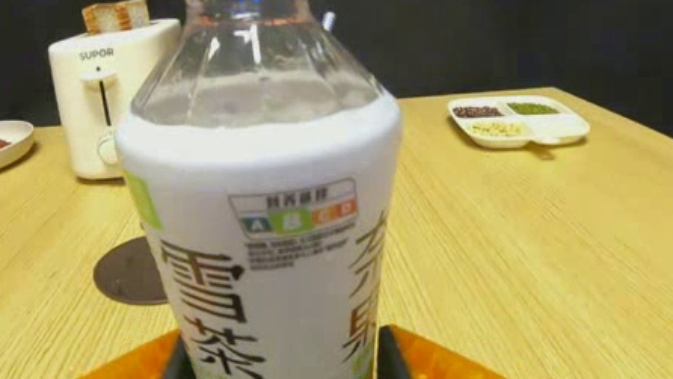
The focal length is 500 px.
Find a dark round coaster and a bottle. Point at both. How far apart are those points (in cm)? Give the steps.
Dark round coaster: pixel (125, 269), depth ≈ 30.1 cm
Bottle: pixel (258, 133), depth ≈ 8.4 cm
Gap across the image ≈ 14.4 cm
Depth gap = 30.1 - 8.4 = 21.7 cm
Total distance = √(gap across the image² + depth gap²) = √(14.4² + 21.7²) = 26.0 cm
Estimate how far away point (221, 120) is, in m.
0.086
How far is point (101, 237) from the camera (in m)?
0.345
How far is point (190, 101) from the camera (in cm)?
9.0
